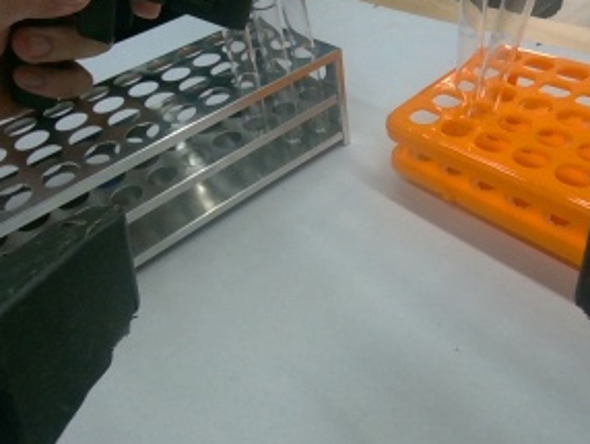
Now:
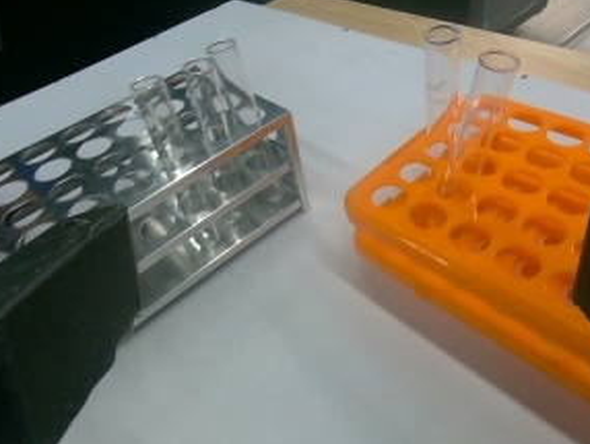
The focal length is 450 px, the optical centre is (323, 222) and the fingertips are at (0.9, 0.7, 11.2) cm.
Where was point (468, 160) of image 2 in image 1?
[489, 92]
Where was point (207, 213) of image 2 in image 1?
[266, 131]
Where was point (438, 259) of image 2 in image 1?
[466, 158]
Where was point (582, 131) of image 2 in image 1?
[586, 70]
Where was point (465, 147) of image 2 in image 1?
[486, 83]
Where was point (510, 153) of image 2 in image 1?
[526, 86]
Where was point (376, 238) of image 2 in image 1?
[411, 152]
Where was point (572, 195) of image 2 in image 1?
[577, 113]
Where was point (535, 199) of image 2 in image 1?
[546, 116]
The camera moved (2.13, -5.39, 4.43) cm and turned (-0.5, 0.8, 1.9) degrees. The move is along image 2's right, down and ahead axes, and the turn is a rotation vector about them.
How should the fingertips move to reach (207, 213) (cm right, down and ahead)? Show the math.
Same point in image 1: (266, 131)
Lens distortion: small
With the camera's turn undone = (266, 131) rotated by (0.5, -0.8, -1.9) degrees = (256, 129)
Parallax in y = 129 − 213 = -84 px
Pixels from centre = 129 − 222 = -93 px
Depth = (focal length × move down − pixels from centre × move ahead) / parallax = (450 × (-5.39) − (-93) × 4.43) / (-84) = (-2425.5 − (-411.99)) / (-84) = -2013.51 / (-84) = 24.0 cm
Right of the camera = (x − centre x) × depth / focal length = (207 − 323) × 24.0 / 450 = -6.2 cm
Down from the camera = (y − centre y) × depth / focal length = (213 − 222) × 24.0 / 450 = -0.5 cm
From the fingertips = (right, down, depth) − fingertips = (-6.2, -0.5, 24.0) − (0.9, 0.7, 11.2) = (-7.1, -1.2, 12.8) cm
Would the fingertips close on that exact spot? no
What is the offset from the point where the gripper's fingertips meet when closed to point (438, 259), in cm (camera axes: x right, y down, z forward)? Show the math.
Same point in image 1: (466, 158)
Lens distortion: small
With the camera's turn undone = (466, 158) rotated by (0.5, -0.8, -1.9) degrees = (457, 150)
Parallax in y = 150 − 259 = -109 px
Pixels from centre = 150 − 222 = -72 px
Depth = (focal length × move down − pixels from centre × move ahead) / parallax = (450 × (-5.39) − (-72) × 4.43) / (-109) = (-2425.5 − (-318.96)) / (-109) = -2106.54 / (-109) = 19.3 cm
Right of the camera = (x − centre x) × depth / focal length = (438 − 323) × 19.3 / 450 = 4.9 cm
Down from the camera = (y − centre y) × depth / focal length = (259 − 222) × 19.3 / 450 = 1.6 cm
From the fingertips = (right, down, depth) − fingertips = (4.9, 1.6, 19.3) − (0.9, 0.7, 11.2) = (4.0, 0.9, 8.1) cm
Would the fingertips close on that exact spot? no
